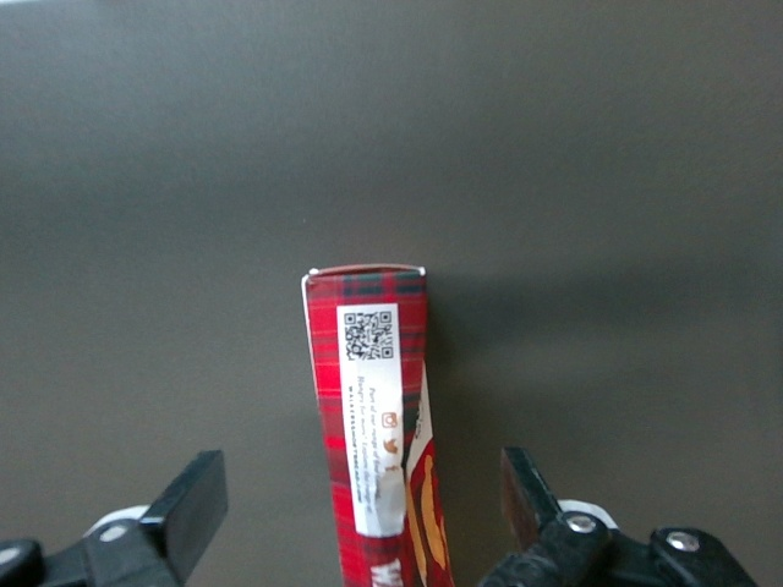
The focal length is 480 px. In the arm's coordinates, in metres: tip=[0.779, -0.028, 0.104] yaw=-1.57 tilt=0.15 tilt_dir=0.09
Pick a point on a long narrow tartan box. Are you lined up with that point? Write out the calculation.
Long narrow tartan box: pixel (365, 311)
Going straight down, the gripper lands at: (359, 451)
Gap right in the picture ≈ 0.003 m
Gap up in the picture ≈ 0.049 m
Picture right, in the arm's axes = (cos(yaw), sin(yaw)) = (cos(-1.57), sin(-1.57)) = (0.001, -1.000)
Picture up, in the arm's axes = (-sin(yaw), cos(yaw)) = (1.000, 0.001)
Move = gap right × picture right + gap up × picture up = 0.003 × (0.001, -1.000) + 0.049 × (1.000, 0.001) = (0.049, -0.003) m
Target = tip + move = (0.779, -0.028) + (0.049, -0.003) = (0.828, -0.031) m
Length of the move = √(0.049² + (-0.003)²) = 0.049 m
Lined up (within 0.02 m)? 0.049 ≥ 0.02, so no
